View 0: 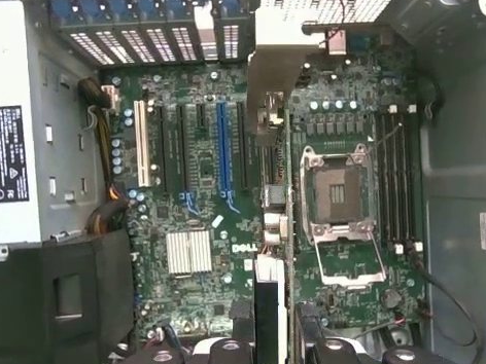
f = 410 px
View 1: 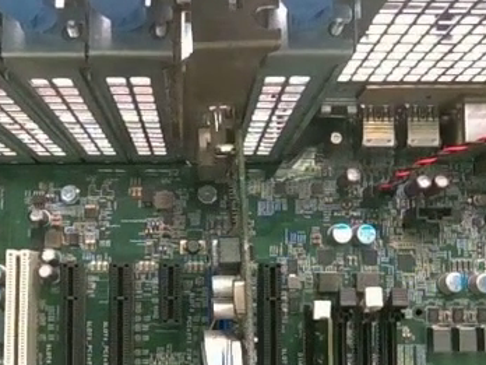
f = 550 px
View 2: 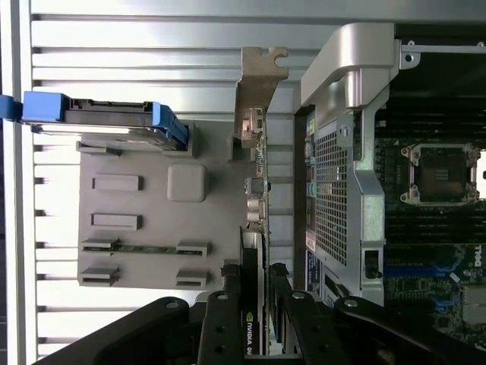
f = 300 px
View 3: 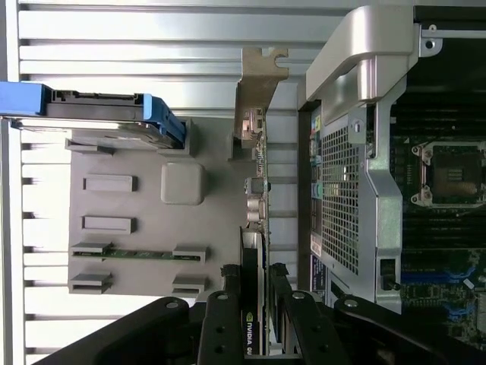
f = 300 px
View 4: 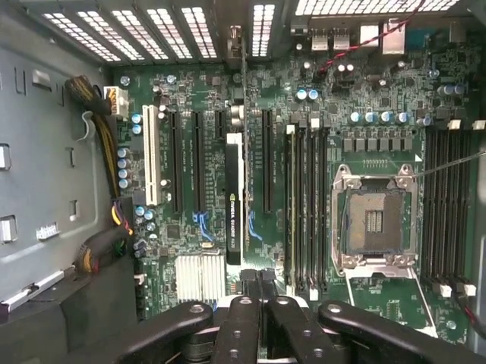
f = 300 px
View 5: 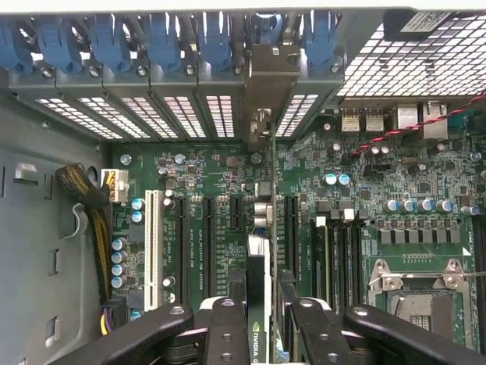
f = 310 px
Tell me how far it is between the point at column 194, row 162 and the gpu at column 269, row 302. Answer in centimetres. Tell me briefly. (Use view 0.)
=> Straight line: 29.8cm.
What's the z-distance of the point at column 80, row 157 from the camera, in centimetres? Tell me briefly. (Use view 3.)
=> 33.3cm, roughly.
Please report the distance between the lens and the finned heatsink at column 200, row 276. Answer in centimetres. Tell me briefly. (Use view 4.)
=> Depth: 27.3cm.
